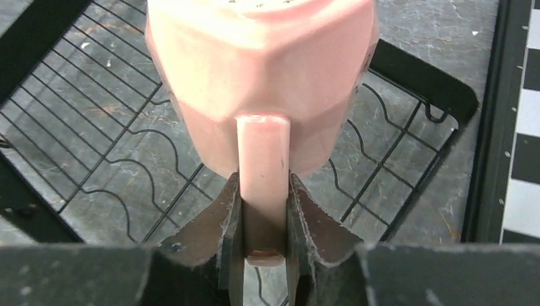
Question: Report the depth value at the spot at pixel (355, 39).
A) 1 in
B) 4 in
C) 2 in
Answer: B) 4 in

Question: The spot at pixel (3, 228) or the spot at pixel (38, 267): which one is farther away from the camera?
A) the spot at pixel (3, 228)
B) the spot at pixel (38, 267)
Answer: A) the spot at pixel (3, 228)

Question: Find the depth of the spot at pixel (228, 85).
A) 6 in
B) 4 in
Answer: B) 4 in

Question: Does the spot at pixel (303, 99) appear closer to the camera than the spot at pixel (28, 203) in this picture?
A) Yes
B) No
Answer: A) Yes

